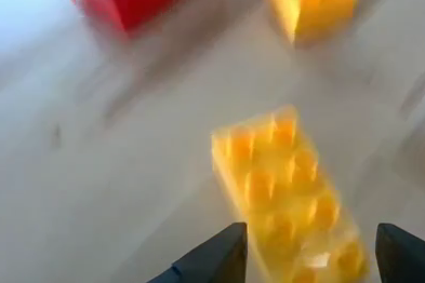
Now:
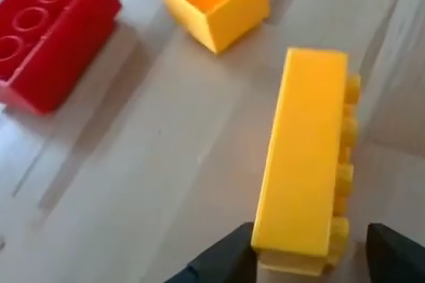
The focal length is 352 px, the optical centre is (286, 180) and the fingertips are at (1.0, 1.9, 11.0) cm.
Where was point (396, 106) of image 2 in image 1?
[419, 149]
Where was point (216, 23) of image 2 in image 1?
[305, 14]
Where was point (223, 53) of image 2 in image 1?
[298, 44]
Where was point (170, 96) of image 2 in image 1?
[239, 61]
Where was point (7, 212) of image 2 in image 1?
[71, 107]
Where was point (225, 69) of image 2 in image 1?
[291, 58]
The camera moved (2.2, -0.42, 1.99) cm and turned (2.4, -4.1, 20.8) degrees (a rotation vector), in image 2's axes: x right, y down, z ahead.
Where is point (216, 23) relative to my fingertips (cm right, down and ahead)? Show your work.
Match in image 1: (305, 14)
Lens distortion: small
Without the rotation = (305, 14) rotated by (-2.4, 4.1, -20.8) degrees = (273, 31)
Parallax in x = 273 - 216 = 57 px
Pixels from centre = 273 - 286 = -13 px
Depth = (focal length * move right - pixels from centre * move ahead) / parallax = (352 * 2.2 - (-13) * 1.99) / 57 = (774.4 - (-25.87)) / 57 = 800.27 / 57 = 14.0 cm
Right of the camera = (x - centre x) * depth / focal length = (216 - 286) * 14.0 / 352 = -2.8 cm
Down from the camera = (y - centre y) * depth / focal length = (23 - 180) * 14.0 / 352 = -6.2 cm
Offset = (right, down, depth) - fingertips = (-2.8, -6.2, 14.0) - (1.0, 1.9, 11.0) = (-3.8, -8.1, 3.0) cm
Would closing now pinch that exact spot? no
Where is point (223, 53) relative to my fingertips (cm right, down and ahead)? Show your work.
Match in image 1: (298, 44)
Lens distortion: small
Without the rotation = (298, 44) rotated by (-2.4, 4.1, -20.8) degrees = (277, 60)
Parallax in x = 277 - 223 = 54 px
Pixels from centre = 277 - 286 = -9 px
Depth = (focal length * move right - pixels from centre * move ahead) / parallax = (352 * 2.2 - (-9) * 1.99) / 54 = (774.4 - (-17.91)) / 54 = 792.31 / 54 = 14.7 cm
Right of the camera = (x - centre x) * depth / focal length = (223 - 286) * 14.7 / 352 = -2.6 cm
Down from the camera = (y - centre y) * depth / focal length = (53 - 180) * 14.7 / 352 = -5.3 cm
Offset = (right, down, depth) - fingertips = (-2.6, -5.3, 14.7) - (1.0, 1.9, 11.0) = (-3.6, -7.2, 3.7) cm
Would closing now pinch that exact spot? no
